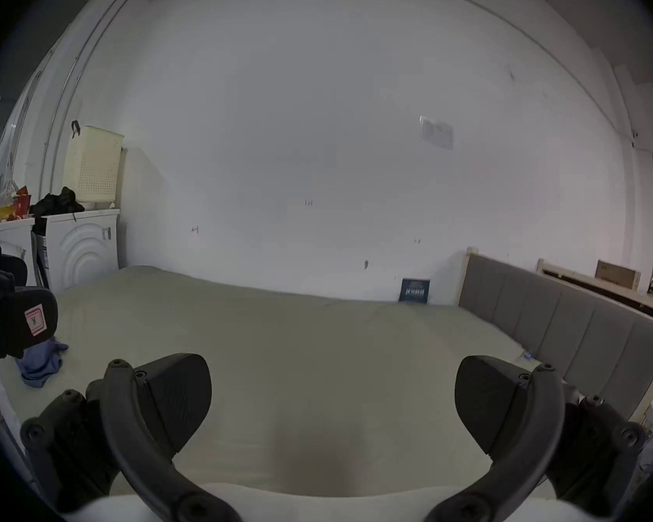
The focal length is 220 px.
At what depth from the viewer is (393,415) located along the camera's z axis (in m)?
0.401

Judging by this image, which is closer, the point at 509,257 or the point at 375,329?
the point at 375,329

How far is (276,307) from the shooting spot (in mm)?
931

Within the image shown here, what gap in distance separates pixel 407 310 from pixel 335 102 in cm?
116.8

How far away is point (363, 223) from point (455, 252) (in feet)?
1.944

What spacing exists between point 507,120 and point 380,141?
3.481 feet

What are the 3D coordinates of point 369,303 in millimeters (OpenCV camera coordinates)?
(217, 217, 1089)

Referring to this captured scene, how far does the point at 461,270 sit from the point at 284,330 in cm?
105.7

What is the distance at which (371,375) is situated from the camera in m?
0.548

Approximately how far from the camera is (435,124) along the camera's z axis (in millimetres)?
1011

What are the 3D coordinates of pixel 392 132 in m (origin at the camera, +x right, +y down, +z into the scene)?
(0.356, -0.699, 1.027)

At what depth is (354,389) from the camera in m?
0.490

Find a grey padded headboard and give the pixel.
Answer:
(560,329)

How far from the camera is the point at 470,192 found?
42.96 inches

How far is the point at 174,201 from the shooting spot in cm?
107.8

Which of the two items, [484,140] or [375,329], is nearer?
[375,329]

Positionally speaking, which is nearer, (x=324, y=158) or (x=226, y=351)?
(x=226, y=351)

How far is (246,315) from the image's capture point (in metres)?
0.810
